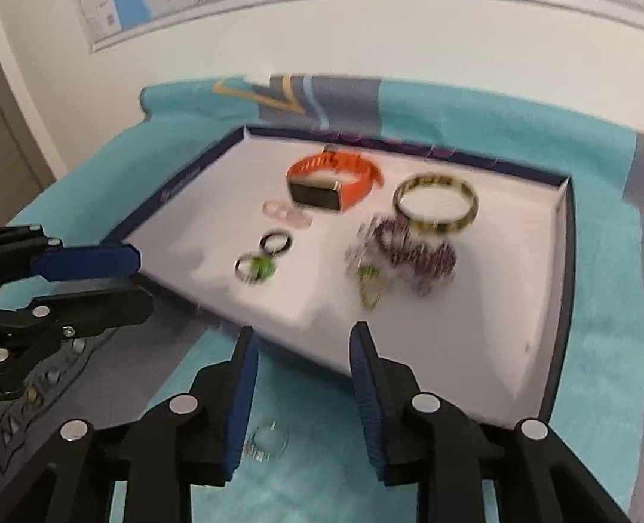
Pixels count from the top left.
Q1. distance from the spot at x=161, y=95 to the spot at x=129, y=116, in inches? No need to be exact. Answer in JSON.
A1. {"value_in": 8}

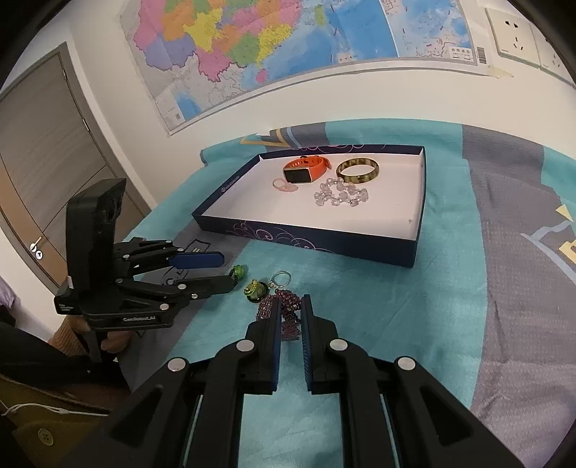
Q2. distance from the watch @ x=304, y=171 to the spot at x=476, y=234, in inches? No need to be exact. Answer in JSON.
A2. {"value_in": 9}

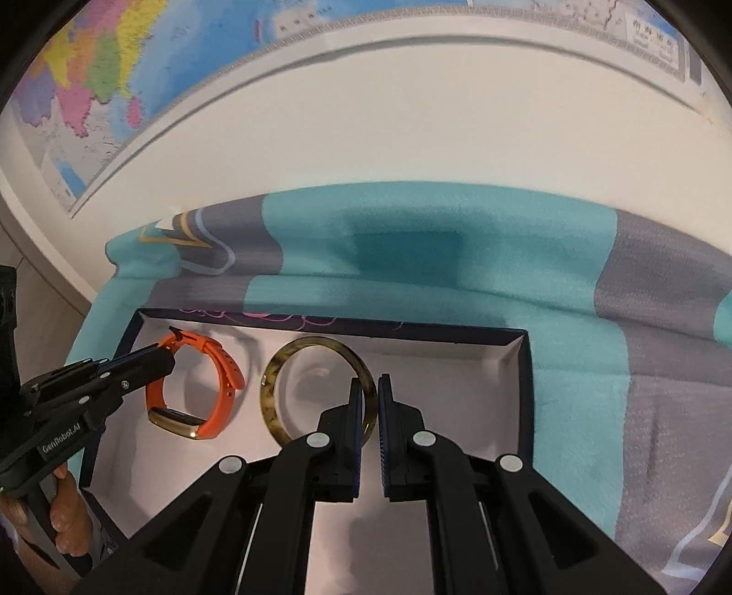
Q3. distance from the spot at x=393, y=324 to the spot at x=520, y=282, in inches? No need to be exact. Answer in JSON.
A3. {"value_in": 4}

